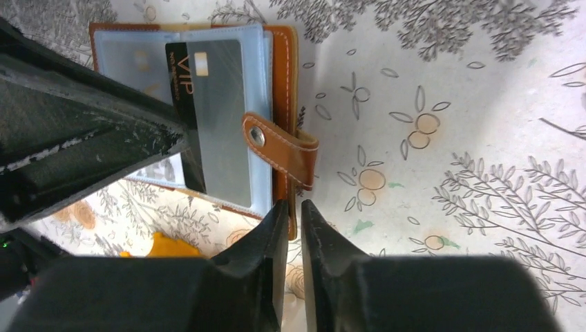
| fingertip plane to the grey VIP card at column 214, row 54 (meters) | 0.050 |
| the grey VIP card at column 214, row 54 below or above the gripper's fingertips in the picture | above |
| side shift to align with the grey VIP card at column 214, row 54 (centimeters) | 3.8 to the left |
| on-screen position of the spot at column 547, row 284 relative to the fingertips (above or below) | below |
